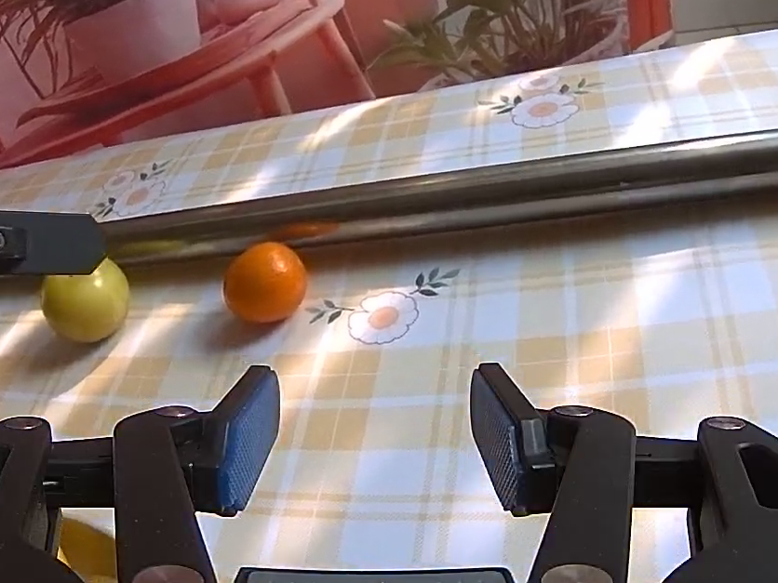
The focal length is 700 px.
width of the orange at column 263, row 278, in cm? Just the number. 3.7
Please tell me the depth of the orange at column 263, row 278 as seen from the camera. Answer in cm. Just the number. 29.8
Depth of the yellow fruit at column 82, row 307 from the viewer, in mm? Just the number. 320
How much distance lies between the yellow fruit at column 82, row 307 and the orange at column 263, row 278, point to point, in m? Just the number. 0.100
